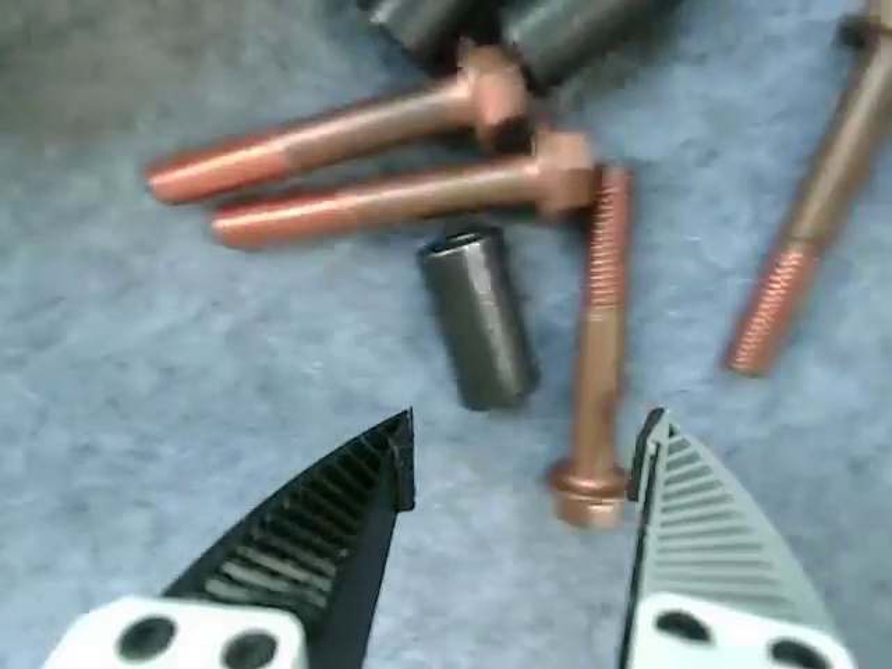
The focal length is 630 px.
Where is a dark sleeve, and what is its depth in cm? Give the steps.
Position in the image: (481, 318)
Edge pixels: (456, 232), (504, 408)
Size in pixels = √((504 − 456)² + (408 − 232)²) = 182 px
Physical size ≈ 3.6 cm
Distance = focal length × physical size / size in pixels = 630 × 3.6 / 182 = 12.5 cm
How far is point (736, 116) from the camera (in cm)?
12.0
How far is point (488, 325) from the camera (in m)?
0.12
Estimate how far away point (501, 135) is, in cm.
11.1
